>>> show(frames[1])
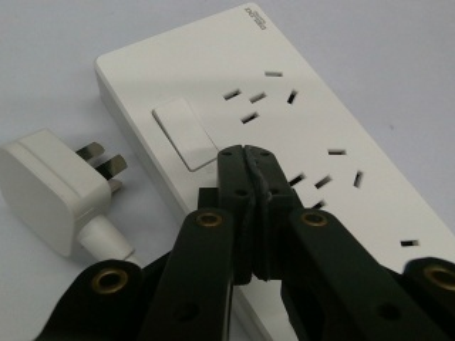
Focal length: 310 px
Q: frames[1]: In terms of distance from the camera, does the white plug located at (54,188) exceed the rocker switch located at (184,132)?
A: no
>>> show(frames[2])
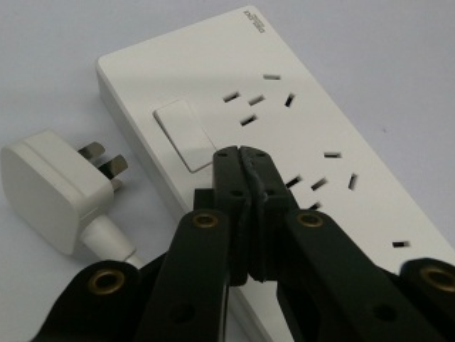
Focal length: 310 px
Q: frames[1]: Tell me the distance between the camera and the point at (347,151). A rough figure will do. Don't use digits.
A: thirteen centimetres
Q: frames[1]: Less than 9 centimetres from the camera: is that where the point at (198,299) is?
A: yes
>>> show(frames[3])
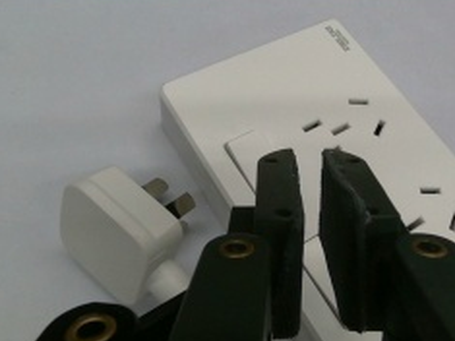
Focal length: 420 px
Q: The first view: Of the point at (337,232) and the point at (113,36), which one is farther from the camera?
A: the point at (113,36)
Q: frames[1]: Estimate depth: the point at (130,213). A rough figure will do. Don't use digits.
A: thirteen centimetres
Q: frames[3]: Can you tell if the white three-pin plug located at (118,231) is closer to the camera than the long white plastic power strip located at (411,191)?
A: yes
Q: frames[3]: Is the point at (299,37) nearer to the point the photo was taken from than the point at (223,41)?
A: yes
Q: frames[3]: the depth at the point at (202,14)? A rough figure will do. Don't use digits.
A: twenty-one centimetres
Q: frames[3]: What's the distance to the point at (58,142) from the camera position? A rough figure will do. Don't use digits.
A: eighteen centimetres
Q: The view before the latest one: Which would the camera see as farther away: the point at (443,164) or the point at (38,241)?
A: the point at (443,164)
